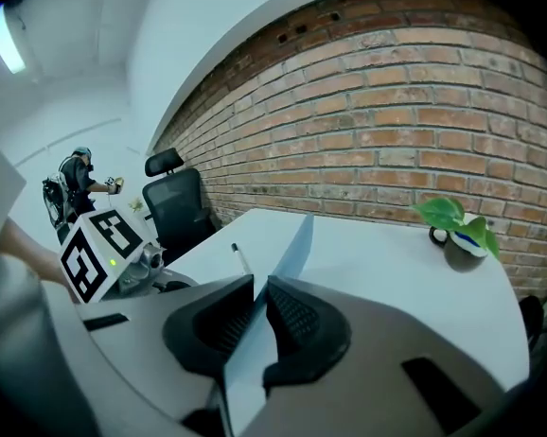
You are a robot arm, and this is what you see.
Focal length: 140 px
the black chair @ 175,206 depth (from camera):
39in
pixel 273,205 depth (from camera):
28in
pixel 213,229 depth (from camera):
36in
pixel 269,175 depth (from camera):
25in
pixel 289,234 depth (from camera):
16in
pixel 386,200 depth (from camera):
16in
